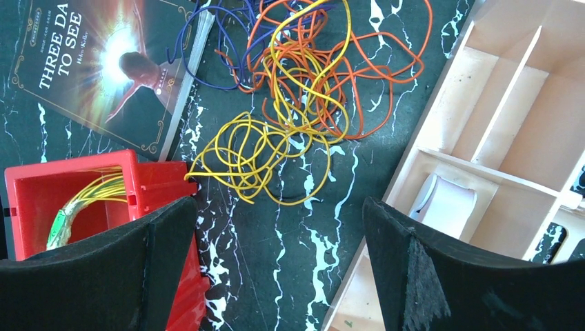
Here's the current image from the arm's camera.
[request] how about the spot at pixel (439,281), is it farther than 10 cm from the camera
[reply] No
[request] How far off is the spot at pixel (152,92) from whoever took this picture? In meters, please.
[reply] ~0.275 m
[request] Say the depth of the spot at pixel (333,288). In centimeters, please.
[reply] ~25.1 cm
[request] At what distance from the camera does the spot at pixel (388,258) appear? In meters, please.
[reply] ~0.112 m
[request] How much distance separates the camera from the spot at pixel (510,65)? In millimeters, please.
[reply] ~170 mm
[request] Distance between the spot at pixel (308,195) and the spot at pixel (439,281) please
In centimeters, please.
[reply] ~18.0 cm
